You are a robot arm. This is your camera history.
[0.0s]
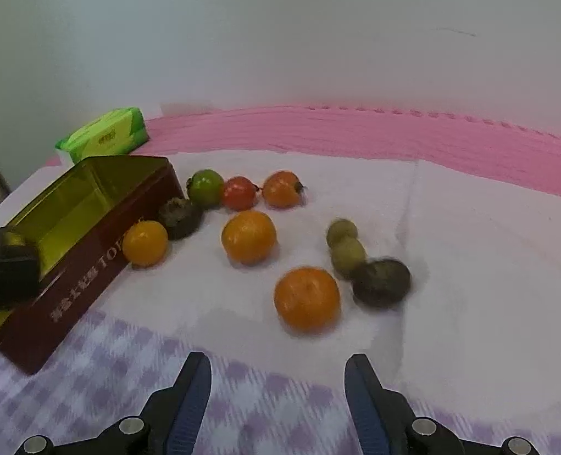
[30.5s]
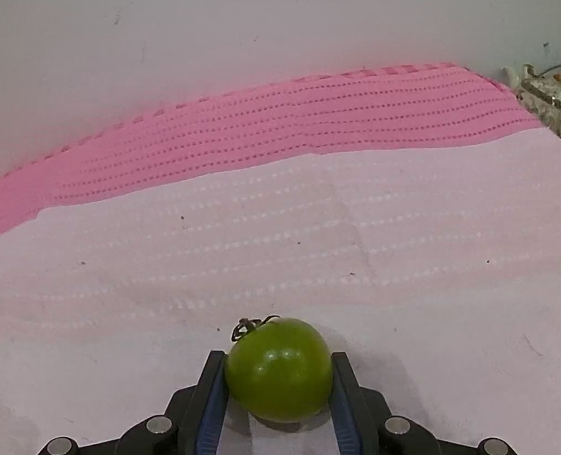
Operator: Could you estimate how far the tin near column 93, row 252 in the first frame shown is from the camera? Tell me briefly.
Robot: 24.0 cm, roughly.
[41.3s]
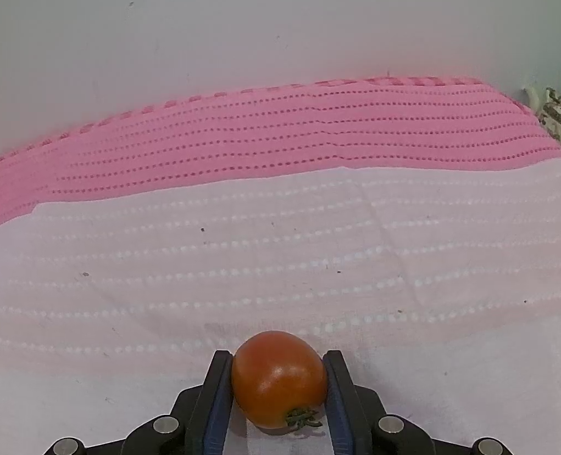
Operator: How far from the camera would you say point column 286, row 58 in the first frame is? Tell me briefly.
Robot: 44.8 cm.
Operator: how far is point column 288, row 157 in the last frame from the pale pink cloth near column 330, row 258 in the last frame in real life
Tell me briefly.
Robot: Close to 9.7 cm.
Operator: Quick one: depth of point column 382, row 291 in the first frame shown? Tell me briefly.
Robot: I'd estimate 18.9 cm.
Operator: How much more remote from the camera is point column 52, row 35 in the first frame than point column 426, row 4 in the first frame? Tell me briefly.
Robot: 19.1 cm farther.
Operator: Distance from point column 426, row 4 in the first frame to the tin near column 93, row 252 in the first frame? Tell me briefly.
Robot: Roughly 45.6 cm in a straight line.
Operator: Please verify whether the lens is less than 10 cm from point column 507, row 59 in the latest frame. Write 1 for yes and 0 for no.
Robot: 0
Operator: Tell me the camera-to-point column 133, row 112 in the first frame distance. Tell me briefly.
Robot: Close to 47.2 cm.
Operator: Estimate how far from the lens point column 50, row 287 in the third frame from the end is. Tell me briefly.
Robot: 20.7 cm.
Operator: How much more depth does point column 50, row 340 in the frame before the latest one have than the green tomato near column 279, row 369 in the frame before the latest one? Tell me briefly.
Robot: The gap is 5.0 cm.
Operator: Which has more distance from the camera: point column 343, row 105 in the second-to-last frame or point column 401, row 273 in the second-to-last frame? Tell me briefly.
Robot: Point column 343, row 105 in the second-to-last frame is further away.
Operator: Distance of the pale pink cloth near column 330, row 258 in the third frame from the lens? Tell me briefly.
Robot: The depth is 16.3 cm.
